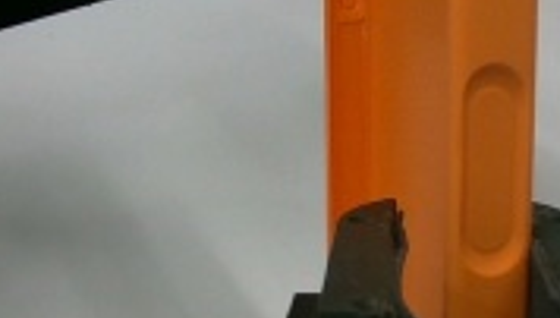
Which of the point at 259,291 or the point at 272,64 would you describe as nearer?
the point at 259,291

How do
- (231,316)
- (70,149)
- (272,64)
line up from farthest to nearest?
(272,64)
(70,149)
(231,316)

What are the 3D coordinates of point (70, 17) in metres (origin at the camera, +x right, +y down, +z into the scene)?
(-0.134, -0.092, 0.489)

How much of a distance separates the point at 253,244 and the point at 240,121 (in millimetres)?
90

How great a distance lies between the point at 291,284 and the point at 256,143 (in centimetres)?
9.3

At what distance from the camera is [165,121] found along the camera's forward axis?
0.33 m

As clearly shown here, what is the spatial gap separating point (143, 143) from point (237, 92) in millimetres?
52

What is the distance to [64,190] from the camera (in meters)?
0.29

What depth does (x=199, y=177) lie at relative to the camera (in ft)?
0.91

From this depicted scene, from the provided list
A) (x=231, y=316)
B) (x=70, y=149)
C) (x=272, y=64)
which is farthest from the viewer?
(x=272, y=64)

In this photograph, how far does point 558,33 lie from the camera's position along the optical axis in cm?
32.3

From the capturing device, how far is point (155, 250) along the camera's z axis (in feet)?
0.80

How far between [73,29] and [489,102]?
425 mm

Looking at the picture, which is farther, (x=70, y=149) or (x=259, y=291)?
(x=70, y=149)

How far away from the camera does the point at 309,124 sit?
0.30 m

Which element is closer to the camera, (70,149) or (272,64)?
(70,149)

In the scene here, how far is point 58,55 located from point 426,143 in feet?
1.22

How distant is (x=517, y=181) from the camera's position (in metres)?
0.08

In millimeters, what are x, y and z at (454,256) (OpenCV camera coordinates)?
(20, 11, 77)

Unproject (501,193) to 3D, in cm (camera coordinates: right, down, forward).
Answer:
(2.6, 0.4, 7.6)

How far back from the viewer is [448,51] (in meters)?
0.07

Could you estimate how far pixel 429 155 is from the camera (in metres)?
0.09

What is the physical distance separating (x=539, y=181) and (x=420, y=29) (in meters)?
0.15
